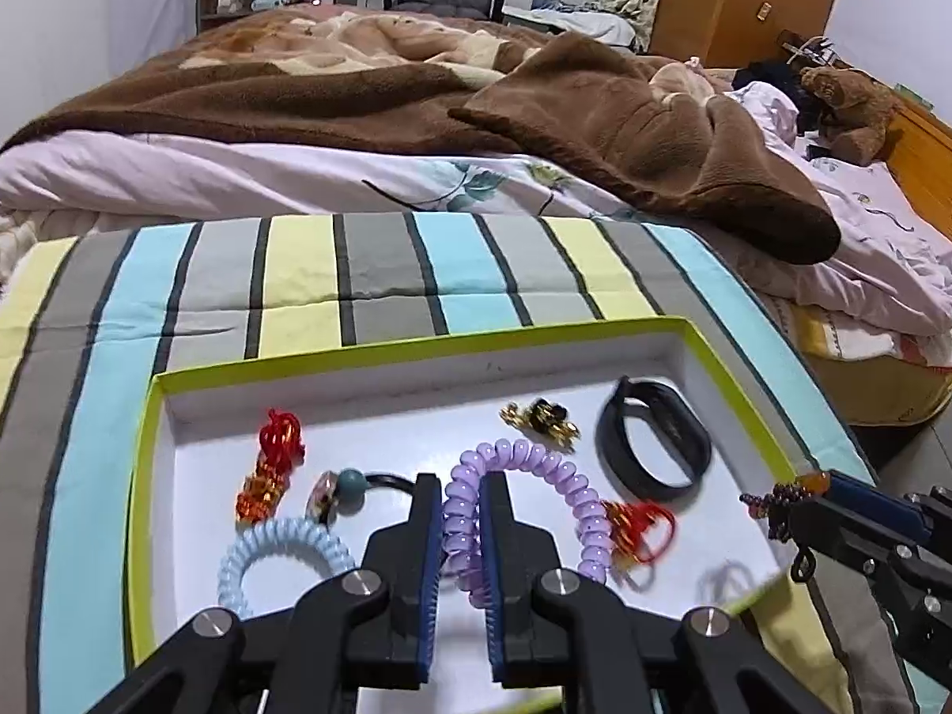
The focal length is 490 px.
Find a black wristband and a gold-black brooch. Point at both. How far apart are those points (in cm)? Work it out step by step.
Black wristband: pixel (655, 443), depth ≈ 23.6 cm
Gold-black brooch: pixel (541, 423), depth ≈ 22.3 cm
Gap in the image plane ≈ 6.6 cm
Depth gap = 23.6 − 22.3 = 1.3 cm
Straight-line distance = √(gap in the image plane² + depth gap²) = √(6.6² + 1.3²) = 6.7 cm
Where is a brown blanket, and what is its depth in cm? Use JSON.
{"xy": [387, 95], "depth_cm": 60.5}
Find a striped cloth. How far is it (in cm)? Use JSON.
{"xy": [307, 269], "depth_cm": 28.0}
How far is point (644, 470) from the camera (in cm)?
20.5
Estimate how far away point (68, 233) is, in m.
0.401
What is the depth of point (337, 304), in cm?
26.7
